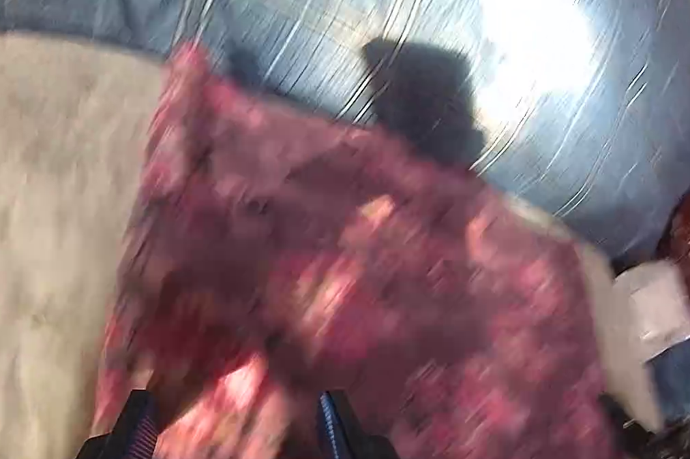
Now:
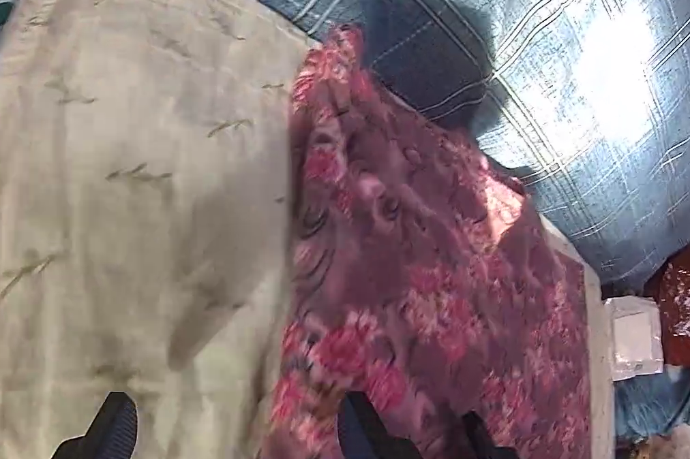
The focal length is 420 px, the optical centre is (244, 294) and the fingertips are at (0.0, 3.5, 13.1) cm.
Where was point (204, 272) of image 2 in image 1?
[32, 296]
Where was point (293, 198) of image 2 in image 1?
[138, 216]
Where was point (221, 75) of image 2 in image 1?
[74, 124]
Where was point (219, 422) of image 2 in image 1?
[44, 434]
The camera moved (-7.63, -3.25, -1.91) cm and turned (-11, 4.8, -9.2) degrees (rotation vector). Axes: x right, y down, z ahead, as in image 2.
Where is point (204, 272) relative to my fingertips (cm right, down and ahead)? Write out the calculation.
Match in image 1: (32, 296)
Lens distortion: too large to triangulate
Depth by eye ≈ 15.9 cm
Right of the camera = (x - centre x) × depth / focal length = (204 - 244) × 15.9 / 420 = -1.5 cm
Down from the camera = (y - centre y) × depth / focal length = (272 - 294) × 15.9 / 420 = -0.8 cm
Offset = (right, down, depth) - fingertips = (-1.5, -0.8, 15.9) - (0.0, 3.5, 13.1) = (-1.5, -4.3, 2.8) cm
Between the fingers? no
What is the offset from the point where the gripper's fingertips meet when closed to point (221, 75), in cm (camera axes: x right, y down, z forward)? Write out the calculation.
Match in image 1: (74, 124)
Lens distortion: too large to triangulate
Depth by eye ≈ 17.8 cm
Right of the camera ≈ -1.1 cm
Down from the camera ≈ -10.3 cm
Offset = (right, down, depth) - fingertips = (-1.1, -10.3, 17.8) - (0.0, 3.5, 13.1) = (-1.1, -13.8, 4.7) cm
Between the fingers? no
